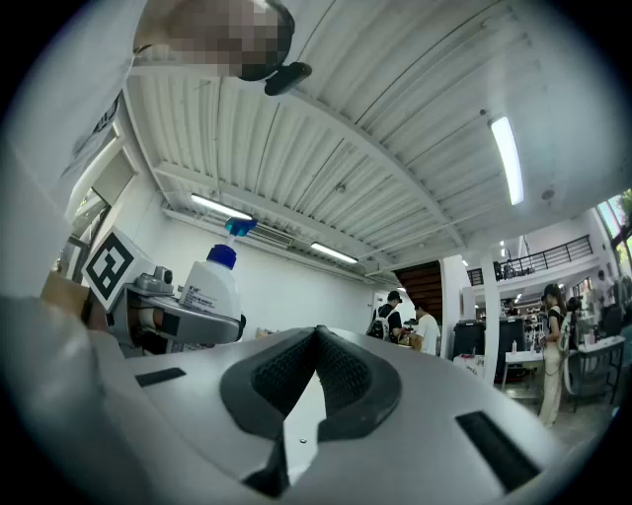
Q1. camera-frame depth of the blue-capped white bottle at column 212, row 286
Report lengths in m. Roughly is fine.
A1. It's about 0.15 metres away.

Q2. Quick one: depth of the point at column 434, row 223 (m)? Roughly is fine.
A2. The point at column 434, row 223 sits about 2.14 metres away.

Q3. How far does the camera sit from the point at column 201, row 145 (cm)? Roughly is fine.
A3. The camera is 148 centimetres from the point at column 201, row 145.

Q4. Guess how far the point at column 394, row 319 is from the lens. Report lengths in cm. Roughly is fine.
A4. 184 centimetres, roughly.

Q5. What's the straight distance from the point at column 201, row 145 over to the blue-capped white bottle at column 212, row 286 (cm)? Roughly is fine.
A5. ~248 centimetres

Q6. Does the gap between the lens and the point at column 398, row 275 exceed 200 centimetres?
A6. Yes

